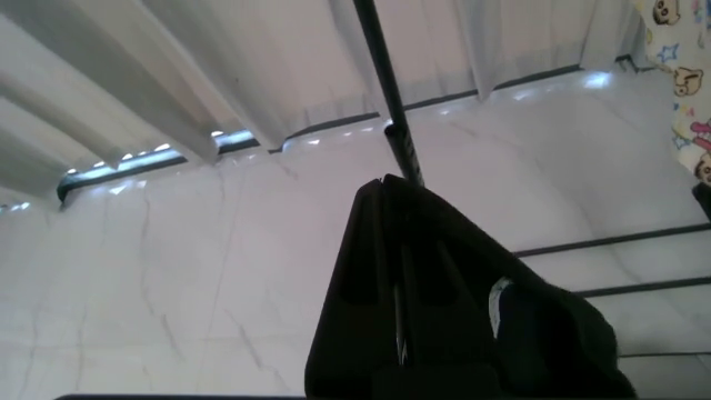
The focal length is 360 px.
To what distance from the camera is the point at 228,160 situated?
1.67 m

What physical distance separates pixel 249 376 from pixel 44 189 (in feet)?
5.18

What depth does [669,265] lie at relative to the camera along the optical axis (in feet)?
3.08

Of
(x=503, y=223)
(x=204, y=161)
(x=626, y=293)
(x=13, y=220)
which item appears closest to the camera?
(x=626, y=293)

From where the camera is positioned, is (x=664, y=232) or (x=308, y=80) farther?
(x=308, y=80)

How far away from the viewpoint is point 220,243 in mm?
1447

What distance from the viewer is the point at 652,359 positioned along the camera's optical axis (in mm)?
860

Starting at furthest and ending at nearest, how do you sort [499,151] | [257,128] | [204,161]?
1. [204,161]
2. [257,128]
3. [499,151]

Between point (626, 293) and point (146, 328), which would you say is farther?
point (146, 328)

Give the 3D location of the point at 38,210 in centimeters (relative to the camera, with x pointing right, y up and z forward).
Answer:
(-171.7, -4.6, 192.4)

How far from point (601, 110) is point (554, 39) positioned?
29.6 centimetres

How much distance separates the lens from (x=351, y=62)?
4.299 ft

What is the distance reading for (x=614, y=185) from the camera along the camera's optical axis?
1082mm

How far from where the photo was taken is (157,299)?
55.44 inches

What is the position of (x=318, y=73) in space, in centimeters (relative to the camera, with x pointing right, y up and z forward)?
(-13.7, 48.7, 136.4)

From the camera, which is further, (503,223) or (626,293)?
(503,223)

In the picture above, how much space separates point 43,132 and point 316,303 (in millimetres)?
1579

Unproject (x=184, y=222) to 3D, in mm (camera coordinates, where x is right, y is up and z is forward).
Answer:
(-737, -91, 1559)

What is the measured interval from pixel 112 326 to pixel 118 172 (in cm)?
80.5

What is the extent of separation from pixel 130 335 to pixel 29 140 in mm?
1156

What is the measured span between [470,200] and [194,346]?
1083 millimetres

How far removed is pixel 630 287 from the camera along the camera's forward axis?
940mm

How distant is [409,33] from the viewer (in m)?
1.23
